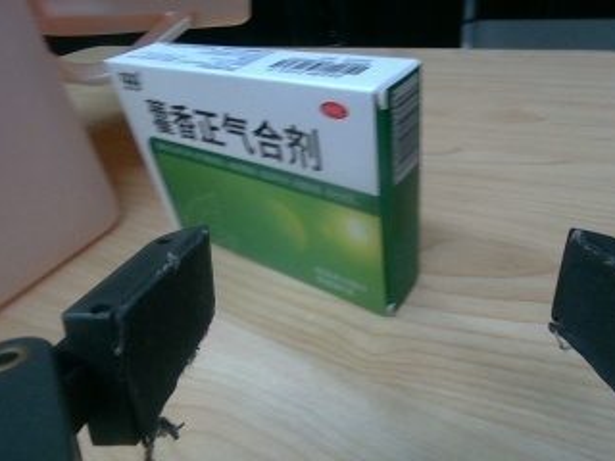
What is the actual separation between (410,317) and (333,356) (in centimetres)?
3.5

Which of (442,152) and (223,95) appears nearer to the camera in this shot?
(223,95)

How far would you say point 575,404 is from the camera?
0.413 feet

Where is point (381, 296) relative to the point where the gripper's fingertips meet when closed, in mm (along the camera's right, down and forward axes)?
(11, 20, 51)

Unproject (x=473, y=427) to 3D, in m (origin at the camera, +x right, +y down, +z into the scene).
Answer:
(0.052, 0.062, 0.126)

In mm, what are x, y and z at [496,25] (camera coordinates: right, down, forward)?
(545, -590, 1155)

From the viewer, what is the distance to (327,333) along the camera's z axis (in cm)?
16.6

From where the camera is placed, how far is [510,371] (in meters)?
0.139

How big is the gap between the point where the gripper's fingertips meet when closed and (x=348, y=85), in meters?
0.050

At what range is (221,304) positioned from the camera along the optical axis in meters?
0.189

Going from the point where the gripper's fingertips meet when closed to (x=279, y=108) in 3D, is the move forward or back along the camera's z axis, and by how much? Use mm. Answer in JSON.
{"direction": "forward", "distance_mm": 30}

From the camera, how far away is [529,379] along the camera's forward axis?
13.5 centimetres

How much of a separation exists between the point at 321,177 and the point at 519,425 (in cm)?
10.2

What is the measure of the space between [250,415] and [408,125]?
11.0 centimetres

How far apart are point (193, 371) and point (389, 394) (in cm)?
7.4

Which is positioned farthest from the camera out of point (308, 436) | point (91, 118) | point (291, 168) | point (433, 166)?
point (91, 118)

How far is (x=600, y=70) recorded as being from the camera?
0.350m

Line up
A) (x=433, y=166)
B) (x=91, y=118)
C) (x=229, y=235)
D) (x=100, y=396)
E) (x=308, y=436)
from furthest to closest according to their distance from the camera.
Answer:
(x=91, y=118)
(x=433, y=166)
(x=229, y=235)
(x=308, y=436)
(x=100, y=396)

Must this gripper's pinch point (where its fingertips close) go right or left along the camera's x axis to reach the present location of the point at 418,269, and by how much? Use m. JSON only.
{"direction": "right", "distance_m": 0.030}

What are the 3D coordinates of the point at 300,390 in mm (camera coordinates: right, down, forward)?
(-2, 56, 147)

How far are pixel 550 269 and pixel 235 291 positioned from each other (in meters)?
0.140

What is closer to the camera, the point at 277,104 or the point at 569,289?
the point at 569,289

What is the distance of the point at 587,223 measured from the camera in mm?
194

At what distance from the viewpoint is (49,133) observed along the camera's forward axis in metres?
0.204

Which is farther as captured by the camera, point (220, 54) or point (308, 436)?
point (220, 54)

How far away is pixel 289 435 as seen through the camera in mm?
135

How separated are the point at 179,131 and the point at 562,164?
215 millimetres
